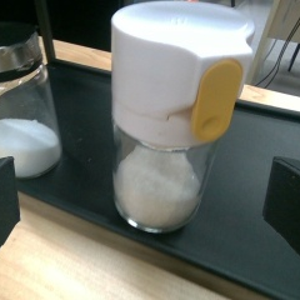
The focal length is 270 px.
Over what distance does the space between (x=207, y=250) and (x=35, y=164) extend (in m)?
0.138

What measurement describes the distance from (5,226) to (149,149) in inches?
2.80

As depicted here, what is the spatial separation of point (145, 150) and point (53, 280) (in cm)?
10.9

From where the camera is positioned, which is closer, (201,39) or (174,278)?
(201,39)

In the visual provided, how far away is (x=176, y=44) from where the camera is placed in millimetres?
95

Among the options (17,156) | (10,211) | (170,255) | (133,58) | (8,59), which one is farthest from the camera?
(17,156)

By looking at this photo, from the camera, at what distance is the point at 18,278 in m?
0.166

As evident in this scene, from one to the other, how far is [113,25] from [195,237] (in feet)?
0.459

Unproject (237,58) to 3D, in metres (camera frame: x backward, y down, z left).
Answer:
(-0.093, -0.030, -0.028)

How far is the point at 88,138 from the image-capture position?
0.254m

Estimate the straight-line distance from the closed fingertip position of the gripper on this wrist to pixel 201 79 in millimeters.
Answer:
42

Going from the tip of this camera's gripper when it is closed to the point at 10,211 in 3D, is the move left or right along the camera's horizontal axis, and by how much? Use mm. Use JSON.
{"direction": "left", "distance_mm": 40}

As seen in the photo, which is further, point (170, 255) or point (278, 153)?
point (278, 153)

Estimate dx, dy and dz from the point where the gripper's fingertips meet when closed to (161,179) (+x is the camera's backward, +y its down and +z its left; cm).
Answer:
(-3.2, 0.9, -1.0)

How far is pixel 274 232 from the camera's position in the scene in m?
0.194

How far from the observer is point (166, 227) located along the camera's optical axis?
0.582 feet

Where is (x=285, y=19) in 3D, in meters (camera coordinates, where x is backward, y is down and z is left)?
(-1.216, -0.553, -0.568)

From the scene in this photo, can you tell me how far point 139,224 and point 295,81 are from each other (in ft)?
5.969

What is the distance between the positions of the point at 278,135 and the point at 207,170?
0.480 feet

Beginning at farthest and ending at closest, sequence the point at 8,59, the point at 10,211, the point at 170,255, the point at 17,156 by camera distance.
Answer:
the point at 17,156 → the point at 170,255 → the point at 8,59 → the point at 10,211

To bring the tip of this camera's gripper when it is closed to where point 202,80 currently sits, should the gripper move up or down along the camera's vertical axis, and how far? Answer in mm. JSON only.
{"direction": "up", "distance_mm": 29}

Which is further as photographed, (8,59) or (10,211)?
(8,59)

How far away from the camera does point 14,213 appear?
8.6 centimetres

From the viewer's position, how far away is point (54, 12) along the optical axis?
125.3cm

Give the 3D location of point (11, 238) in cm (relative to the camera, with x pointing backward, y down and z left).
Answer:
(-18.5, 6.4, 10.0)

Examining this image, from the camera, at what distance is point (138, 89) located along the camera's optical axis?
0.364 feet

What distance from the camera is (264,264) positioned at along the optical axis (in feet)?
0.579
